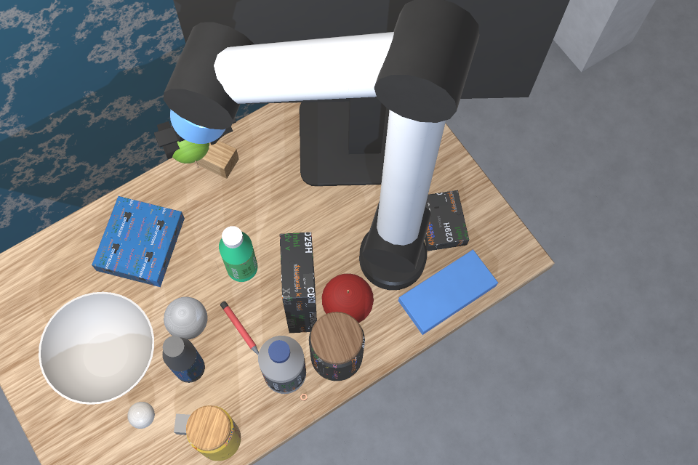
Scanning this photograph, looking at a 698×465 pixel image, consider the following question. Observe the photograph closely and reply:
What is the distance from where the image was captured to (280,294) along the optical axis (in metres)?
1.371

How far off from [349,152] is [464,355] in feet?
3.202

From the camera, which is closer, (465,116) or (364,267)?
(364,267)

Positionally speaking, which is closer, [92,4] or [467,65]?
[467,65]

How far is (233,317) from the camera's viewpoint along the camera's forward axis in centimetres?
134.6

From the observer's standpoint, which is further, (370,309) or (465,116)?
(465,116)

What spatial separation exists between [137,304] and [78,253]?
0.133 meters

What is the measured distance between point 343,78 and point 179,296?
0.633 meters

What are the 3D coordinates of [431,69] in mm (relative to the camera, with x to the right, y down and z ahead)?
(76, -151, 788)

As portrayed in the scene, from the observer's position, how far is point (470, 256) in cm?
137.5

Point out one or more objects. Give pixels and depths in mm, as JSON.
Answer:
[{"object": "bottle", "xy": [238, 254], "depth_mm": 1272}, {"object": "box", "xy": [447, 291], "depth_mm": 1353}]

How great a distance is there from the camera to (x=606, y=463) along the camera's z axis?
7.081ft

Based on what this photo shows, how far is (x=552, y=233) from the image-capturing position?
93.57 inches

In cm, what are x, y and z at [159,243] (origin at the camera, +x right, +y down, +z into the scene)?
(-30.3, 1.7, 136.5)

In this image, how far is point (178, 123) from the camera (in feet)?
3.458

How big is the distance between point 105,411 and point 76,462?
0.273 feet

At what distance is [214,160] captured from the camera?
140.8cm

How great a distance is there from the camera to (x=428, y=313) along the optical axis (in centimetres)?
134.0
